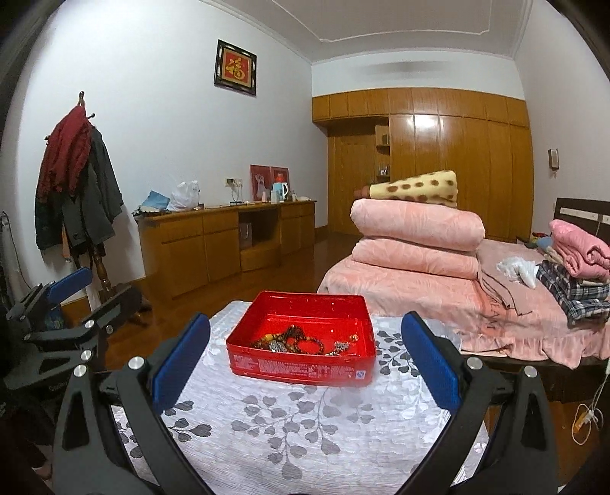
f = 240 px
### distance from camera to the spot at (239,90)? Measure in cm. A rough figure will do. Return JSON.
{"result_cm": 219}

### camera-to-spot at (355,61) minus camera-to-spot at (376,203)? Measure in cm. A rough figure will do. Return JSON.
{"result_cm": 186}

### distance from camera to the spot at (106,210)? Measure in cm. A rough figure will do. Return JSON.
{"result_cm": 113}

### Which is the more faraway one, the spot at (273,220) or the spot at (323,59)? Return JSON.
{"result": "spot at (323,59)"}

